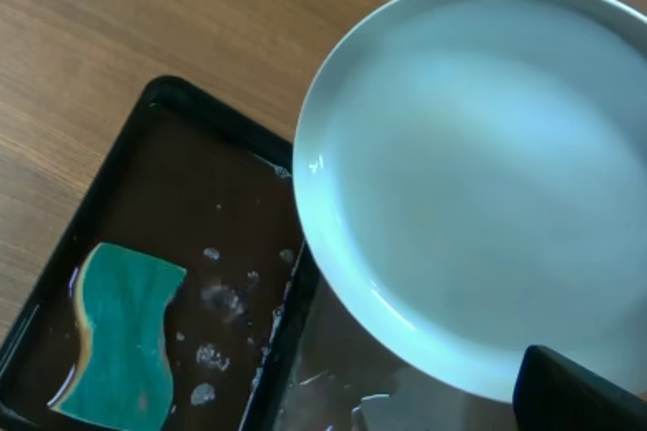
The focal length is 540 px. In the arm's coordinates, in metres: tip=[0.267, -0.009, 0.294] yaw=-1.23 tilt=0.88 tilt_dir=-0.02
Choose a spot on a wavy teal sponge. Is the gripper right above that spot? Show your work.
Wavy teal sponge: at (125, 335)
Spot straight below the gripper: (64, 380)
Error right in the image: about 0.034 m
Error up in the image: about 0.029 m
Image right, in the arm's axes = (cos(yaw), sin(yaw)) = (cos(-1.23), sin(-1.23)) = (0.334, -0.942)
Image up, in the arm's axes = (-sin(yaw), cos(yaw)) = (0.942, 0.334)
Move = error right * image right + error up * image up = 0.034 * (0.334, -0.942) + 0.029 * (0.942, 0.334) = (0.039, -0.022) m
New position = tip + move = (0.267, -0.009) + (0.039, -0.022) = (0.306, -0.031) m
Distance to move = sqrt(0.039^2 + (-0.022)^2) = 0.045 m
Lined up (within 0.02 m)? 0.045 >= 0.02, so no
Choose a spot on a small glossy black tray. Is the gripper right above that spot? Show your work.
Small glossy black tray: at (85, 225)
Spot straight below the gripper: (64, 380)
Error right in the image: about 0.002 m
Error up in the image: about 0.107 m
Image right, in the arm's axes = (cos(yaw), sin(yaw)) = (cos(-1.23), sin(-1.23)) = (0.334, -0.942)
Image up, in the arm's axes = (-sin(yaw), cos(yaw)) = (0.942, 0.334)
Move = error right * image right + error up * image up = 0.002 * (0.334, -0.942) + 0.107 * (0.942, 0.334) = (0.101, 0.034) m
New position = tip + move = (0.267, -0.009) + (0.101, 0.034) = (0.368, 0.025) m
Distance to move = sqrt(0.101^2 + 0.034^2) = 0.107 m
Lined up (within 0.02 m)? 0.107 >= 0.02, so no
